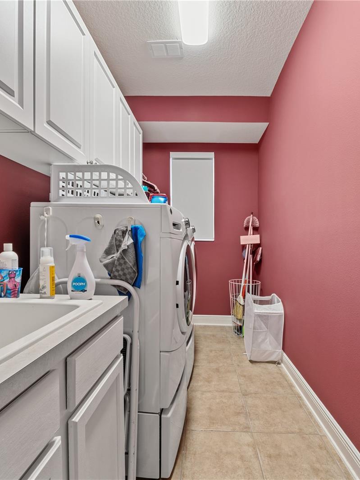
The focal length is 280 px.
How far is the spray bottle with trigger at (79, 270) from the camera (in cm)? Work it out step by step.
Edges: (80, 234), (82, 299)
Real span ≈ 24.3 cm
Apparent span = sqrt((82 - 80)^2 + (299 - 234)^2) = 65 px
Distance from the camera = focal length * real span / apparent span = 280 * 24.3 / 65 = 104.7 cm
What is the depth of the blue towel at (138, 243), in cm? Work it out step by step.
Edges: (138, 224), (140, 287)
Real span ≈ 28.1 cm
Apparent span = sqrt((140 - 138)^2 + (287 - 224)^2) = 63 px
Distance from the camera = focal length * real span / apparent span = 280 * 28.1 / 63 = 124.9 cm
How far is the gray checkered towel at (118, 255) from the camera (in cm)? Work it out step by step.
Edges: (124, 225), (130, 285)
Real span ≈ 26.0 cm
Apparent span = sqrt((130 - 124)^2 + (285 - 225)^2) = 60 px
Distance from the camera = focal length * real span / apparent span = 280 * 26.0 / 60 = 121.3 cm
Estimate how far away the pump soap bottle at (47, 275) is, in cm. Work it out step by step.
Edges: (46, 246), (46, 298)
Real span ≈ 19.3 cm
Apparent span = 298 - 246 = 52 px
Distance from the camera = focal length * real span / apparent span = 280 * 19.3 / 52 = 103.9 cm
